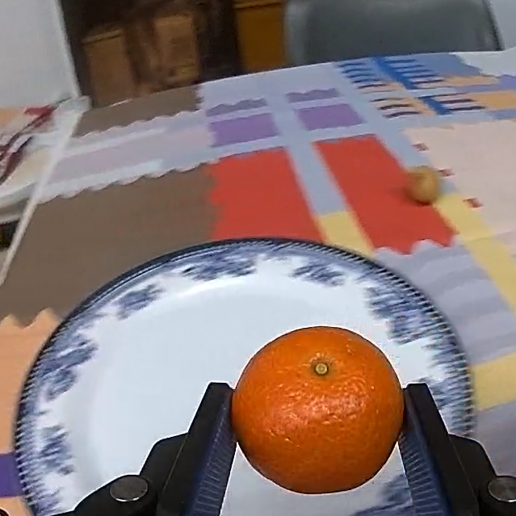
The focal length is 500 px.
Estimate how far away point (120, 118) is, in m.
0.55
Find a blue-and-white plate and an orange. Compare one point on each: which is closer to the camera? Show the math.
Blue-and-white plate: pixel (122, 375), depth ≈ 23.6 cm
Orange: pixel (320, 397), depth ≈ 10.0 cm
Comparison: 10.0 < 23.6
Answer: orange
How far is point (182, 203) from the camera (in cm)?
37.4
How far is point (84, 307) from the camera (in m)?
0.26
